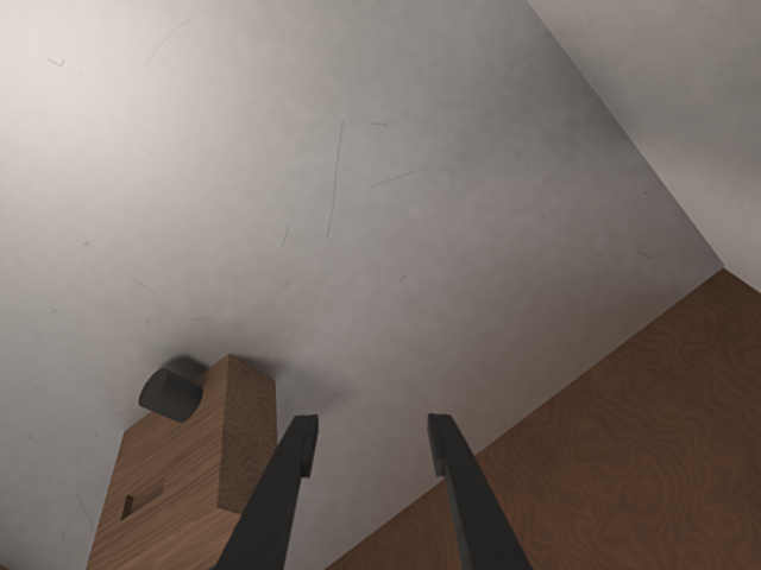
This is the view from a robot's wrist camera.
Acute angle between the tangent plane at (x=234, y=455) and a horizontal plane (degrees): 90 deg
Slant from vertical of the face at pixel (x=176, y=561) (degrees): 90 deg
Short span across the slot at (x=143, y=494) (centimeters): 1.6 cm
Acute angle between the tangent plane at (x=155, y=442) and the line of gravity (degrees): 0 deg
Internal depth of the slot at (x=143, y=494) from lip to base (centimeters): 0.5 cm
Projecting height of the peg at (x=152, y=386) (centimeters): 2.7 cm
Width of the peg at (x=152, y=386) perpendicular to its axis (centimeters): 2.6 cm
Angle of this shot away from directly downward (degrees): 40 deg
